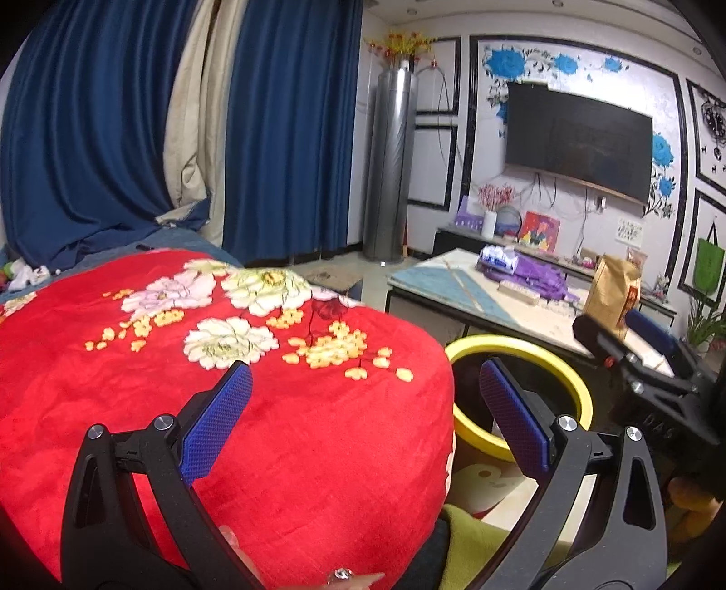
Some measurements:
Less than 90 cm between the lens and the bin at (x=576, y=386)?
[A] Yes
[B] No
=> A
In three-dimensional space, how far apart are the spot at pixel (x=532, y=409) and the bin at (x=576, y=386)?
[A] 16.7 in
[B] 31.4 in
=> A
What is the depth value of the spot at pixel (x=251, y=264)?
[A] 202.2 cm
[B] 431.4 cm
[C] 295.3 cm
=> A
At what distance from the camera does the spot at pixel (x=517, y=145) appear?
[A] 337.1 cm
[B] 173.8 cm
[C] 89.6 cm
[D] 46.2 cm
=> B
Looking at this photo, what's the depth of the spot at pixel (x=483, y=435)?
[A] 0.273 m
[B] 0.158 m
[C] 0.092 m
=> A
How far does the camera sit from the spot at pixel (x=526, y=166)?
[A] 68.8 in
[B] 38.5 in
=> A
